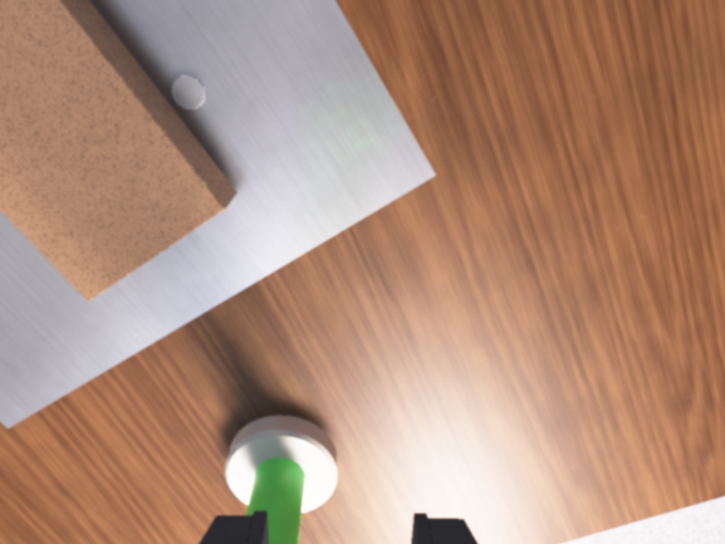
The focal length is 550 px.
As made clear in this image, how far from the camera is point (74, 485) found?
0.47 metres

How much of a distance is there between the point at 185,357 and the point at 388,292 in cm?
16.3

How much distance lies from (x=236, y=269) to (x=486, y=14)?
0.745 ft

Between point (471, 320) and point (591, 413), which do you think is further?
point (591, 413)

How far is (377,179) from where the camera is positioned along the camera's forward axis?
359 millimetres

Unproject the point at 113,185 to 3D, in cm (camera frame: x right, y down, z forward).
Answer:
(-14.7, -5.1, 32.2)

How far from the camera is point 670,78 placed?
1.102ft

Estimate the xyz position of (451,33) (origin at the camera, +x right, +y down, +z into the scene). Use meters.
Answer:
(0.052, -0.140, 0.324)

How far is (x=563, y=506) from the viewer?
0.48 m

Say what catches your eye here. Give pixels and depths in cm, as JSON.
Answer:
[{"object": "coin", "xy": [187, 92], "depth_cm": 33.4}, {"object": "box", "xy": [70, 130], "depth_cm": 30.9}]

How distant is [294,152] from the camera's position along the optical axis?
352 millimetres

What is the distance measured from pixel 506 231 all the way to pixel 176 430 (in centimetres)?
30.2

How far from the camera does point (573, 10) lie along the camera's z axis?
0.32m

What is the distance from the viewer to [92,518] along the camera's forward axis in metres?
0.48

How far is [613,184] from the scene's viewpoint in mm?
362

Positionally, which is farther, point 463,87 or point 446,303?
point 446,303

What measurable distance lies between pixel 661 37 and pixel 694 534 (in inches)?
69.67

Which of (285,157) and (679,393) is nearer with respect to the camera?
(285,157)
